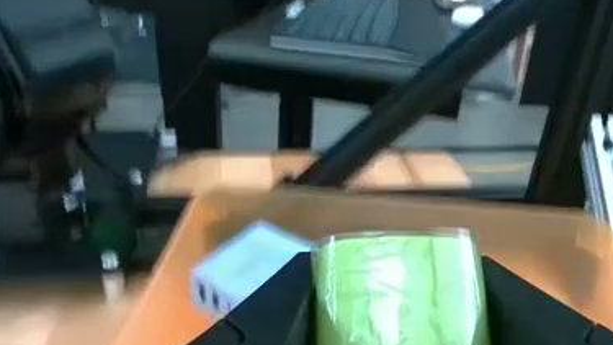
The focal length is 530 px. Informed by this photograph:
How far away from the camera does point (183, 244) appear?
0.285 meters

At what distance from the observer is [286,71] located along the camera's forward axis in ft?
2.001

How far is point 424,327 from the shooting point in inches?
3.06

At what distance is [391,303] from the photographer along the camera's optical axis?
80 mm

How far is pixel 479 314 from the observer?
8.0 cm

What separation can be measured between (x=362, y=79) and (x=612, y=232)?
1.111ft

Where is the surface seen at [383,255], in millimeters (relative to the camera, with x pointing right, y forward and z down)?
(12, 83, 13)

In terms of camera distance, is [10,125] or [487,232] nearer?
[10,125]

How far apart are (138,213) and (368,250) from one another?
0.308 metres

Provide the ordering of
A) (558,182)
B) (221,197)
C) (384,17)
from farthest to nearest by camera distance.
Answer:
(384,17), (558,182), (221,197)

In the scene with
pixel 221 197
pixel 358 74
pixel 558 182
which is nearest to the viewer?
pixel 221 197

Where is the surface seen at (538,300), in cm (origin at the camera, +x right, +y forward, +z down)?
(3.6, 8.0, 2.0)

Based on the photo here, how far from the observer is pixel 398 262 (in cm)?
8.3

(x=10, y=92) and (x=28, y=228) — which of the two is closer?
(x=10, y=92)

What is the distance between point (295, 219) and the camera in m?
0.334

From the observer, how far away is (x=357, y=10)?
761 mm

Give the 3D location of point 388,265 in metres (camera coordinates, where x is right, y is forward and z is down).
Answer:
(0.013, 0.082, 0.015)

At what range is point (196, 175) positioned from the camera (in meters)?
0.480

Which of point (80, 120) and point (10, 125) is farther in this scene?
point (80, 120)

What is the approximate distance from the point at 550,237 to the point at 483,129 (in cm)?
238.7

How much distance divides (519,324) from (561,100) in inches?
12.40

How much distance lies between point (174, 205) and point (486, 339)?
328 mm
